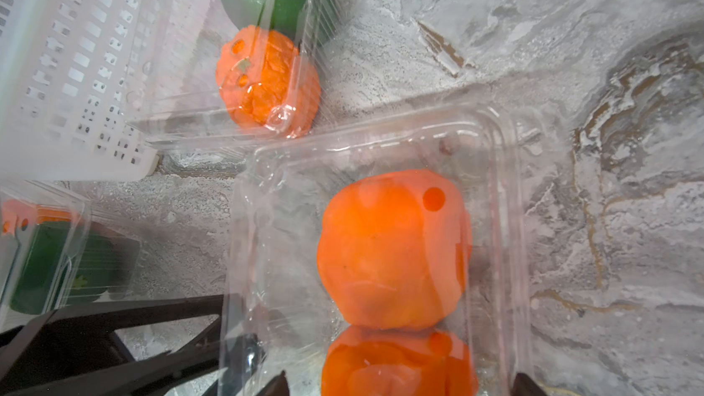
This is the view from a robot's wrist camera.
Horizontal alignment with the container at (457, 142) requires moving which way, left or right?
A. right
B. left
A. right

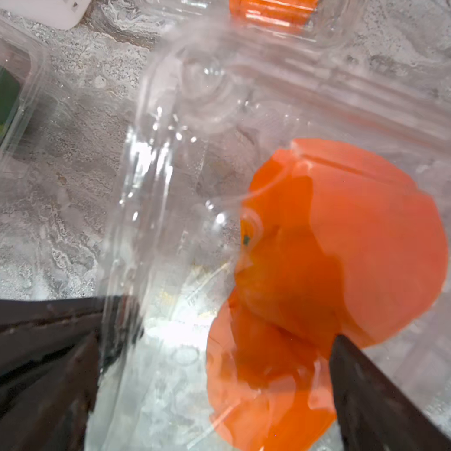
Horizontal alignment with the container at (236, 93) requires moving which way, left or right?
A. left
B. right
B. right

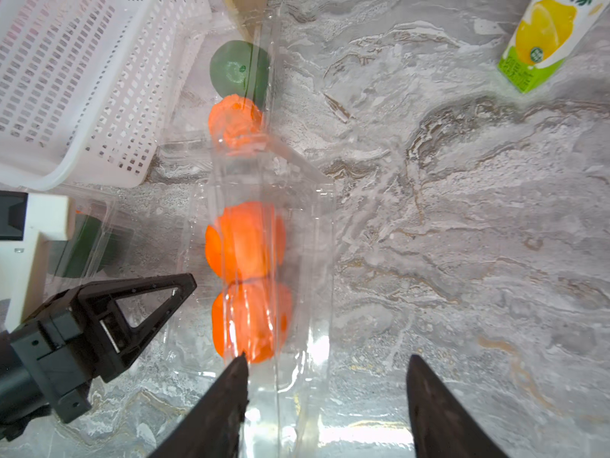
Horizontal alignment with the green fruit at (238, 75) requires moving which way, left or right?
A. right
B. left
B. left

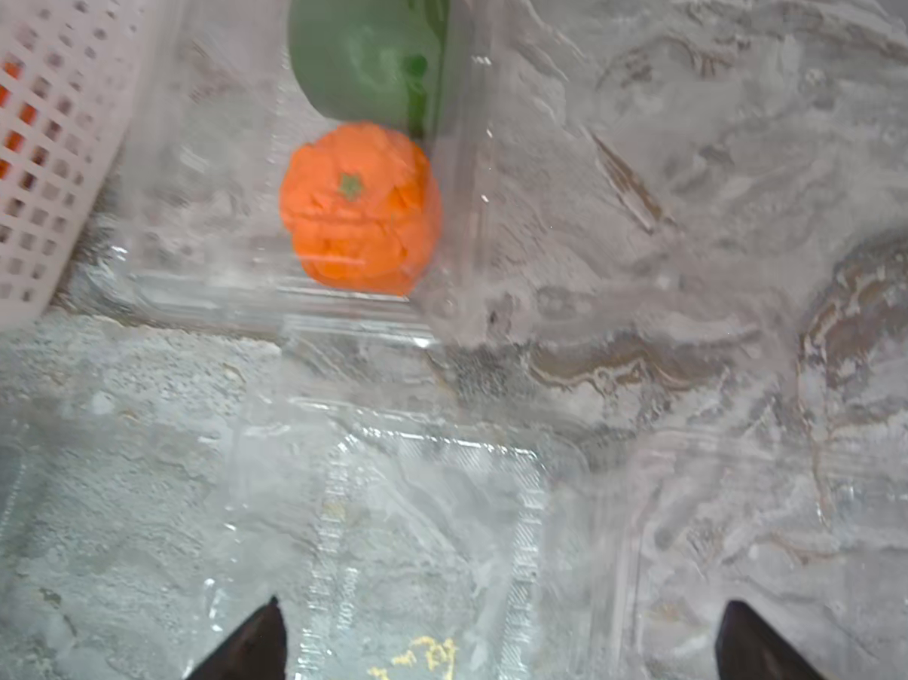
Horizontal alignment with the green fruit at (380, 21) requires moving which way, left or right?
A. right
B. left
B. left

